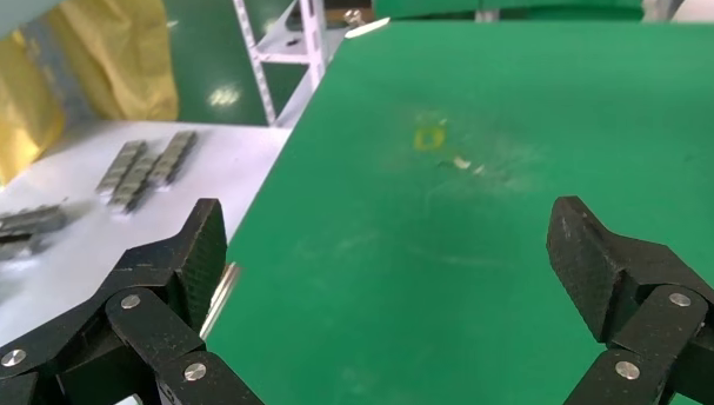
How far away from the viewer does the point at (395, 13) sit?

54.7 inches.

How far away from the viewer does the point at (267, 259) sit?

18.4 inches.

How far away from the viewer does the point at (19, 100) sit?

30.5 inches.

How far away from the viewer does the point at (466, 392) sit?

14.3 inches.

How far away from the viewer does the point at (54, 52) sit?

32.1 inches.

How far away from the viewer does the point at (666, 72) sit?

24.6 inches.

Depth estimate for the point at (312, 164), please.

22.0 inches.

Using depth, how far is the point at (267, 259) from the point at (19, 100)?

22.8 inches.

